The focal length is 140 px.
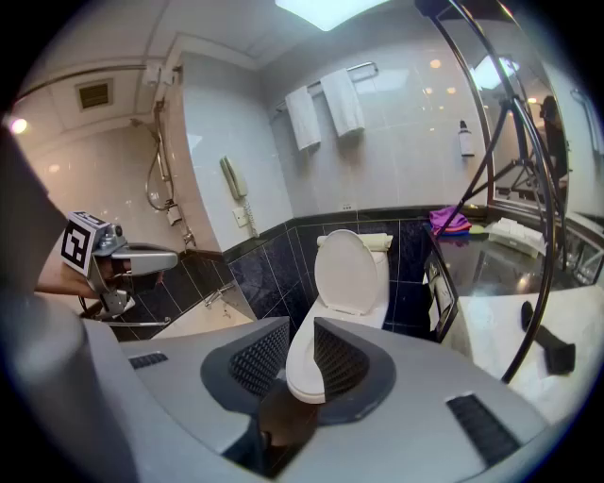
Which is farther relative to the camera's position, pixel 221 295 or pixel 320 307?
pixel 221 295

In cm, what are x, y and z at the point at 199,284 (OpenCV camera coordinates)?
(-95.3, 34.0, 113.3)

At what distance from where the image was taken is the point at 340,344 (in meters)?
0.076

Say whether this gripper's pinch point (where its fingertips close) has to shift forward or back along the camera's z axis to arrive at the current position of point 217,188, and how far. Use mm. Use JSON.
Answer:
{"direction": "forward", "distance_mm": 468}

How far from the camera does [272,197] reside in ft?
2.814

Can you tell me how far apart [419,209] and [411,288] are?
0.496 metres

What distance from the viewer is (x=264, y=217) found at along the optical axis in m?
0.814

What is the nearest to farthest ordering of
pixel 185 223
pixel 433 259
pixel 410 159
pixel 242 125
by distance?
pixel 433 259 → pixel 410 159 → pixel 242 125 → pixel 185 223

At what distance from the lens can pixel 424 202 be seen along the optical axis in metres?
0.553

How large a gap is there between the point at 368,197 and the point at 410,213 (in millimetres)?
232

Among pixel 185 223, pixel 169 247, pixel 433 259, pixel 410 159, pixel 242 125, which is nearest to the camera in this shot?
pixel 433 259

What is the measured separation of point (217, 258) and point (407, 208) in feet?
3.319

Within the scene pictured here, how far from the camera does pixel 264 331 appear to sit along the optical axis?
7.5 centimetres

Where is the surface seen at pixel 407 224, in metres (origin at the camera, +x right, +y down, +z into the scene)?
(0.550, -0.125, 0.643)

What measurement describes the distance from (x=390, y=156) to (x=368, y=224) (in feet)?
1.230

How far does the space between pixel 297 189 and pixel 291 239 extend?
35.2 centimetres

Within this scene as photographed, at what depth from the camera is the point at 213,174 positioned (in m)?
0.551

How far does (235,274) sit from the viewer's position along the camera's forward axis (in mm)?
671

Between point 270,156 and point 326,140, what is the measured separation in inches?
14.49

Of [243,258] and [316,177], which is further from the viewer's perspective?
[316,177]

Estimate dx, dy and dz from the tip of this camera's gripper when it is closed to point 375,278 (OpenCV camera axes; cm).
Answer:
(35.4, 9.5, 52.1)

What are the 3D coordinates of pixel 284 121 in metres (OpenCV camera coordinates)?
(-0.113, -0.807, 0.726)

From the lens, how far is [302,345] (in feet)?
2.062

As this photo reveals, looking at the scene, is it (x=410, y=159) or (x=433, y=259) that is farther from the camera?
(x=410, y=159)

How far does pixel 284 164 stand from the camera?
2.872 ft

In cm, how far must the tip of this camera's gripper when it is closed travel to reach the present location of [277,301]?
88.7

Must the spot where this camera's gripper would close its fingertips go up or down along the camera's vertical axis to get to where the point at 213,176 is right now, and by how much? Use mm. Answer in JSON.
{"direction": "up", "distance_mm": 380}
